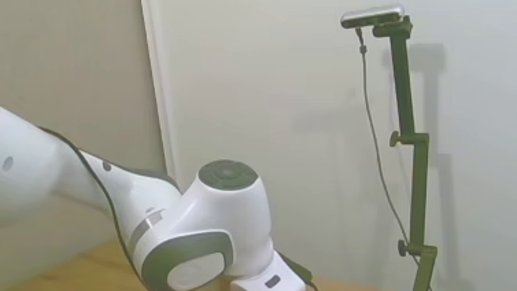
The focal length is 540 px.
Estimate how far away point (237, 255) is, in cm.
64.8
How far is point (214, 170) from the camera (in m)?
0.627
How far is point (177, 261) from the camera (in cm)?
59.3
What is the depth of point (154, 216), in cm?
63.0
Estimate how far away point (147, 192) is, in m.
0.671
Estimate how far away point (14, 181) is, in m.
0.469
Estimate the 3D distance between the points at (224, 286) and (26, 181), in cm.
31.1
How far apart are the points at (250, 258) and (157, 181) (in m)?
0.154
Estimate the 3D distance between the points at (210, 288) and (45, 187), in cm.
36.9
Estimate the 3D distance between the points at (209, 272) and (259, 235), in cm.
7.7
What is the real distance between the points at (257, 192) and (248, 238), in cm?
5.6
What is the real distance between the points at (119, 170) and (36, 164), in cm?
19.8
